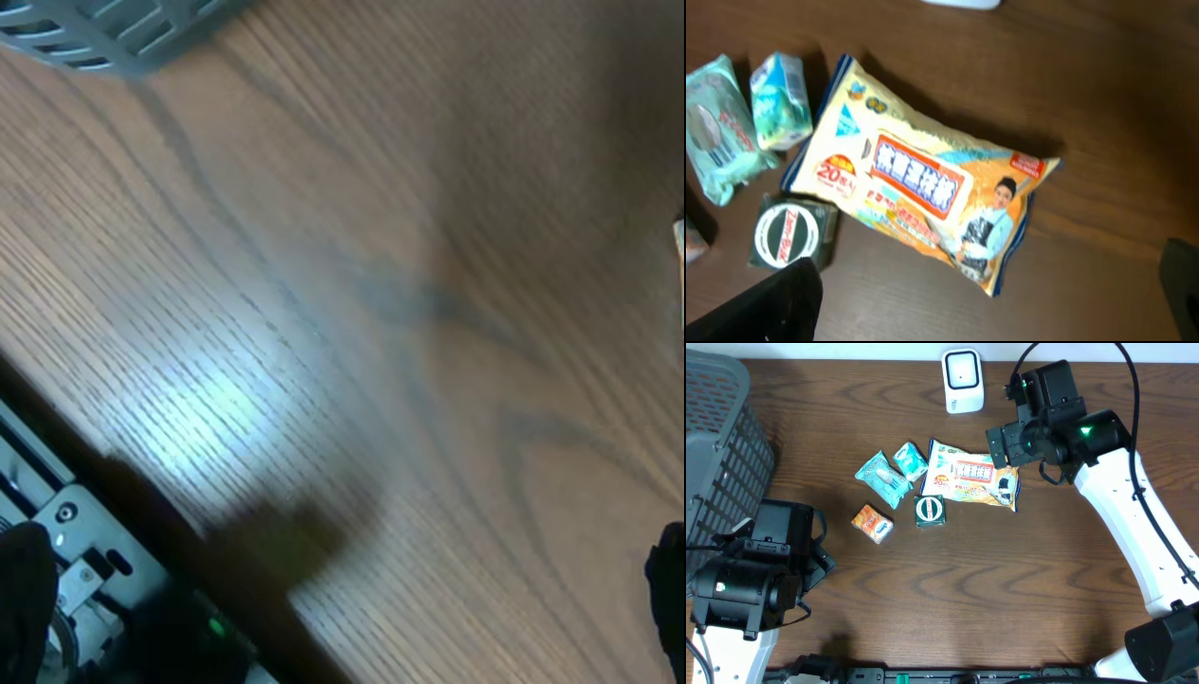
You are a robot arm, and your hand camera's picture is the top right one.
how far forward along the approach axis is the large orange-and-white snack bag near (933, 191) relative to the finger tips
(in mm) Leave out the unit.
163
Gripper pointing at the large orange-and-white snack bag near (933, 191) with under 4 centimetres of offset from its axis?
No
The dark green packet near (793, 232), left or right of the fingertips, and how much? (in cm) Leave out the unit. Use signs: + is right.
-16.5
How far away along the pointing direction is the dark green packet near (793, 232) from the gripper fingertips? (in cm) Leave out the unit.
16.3
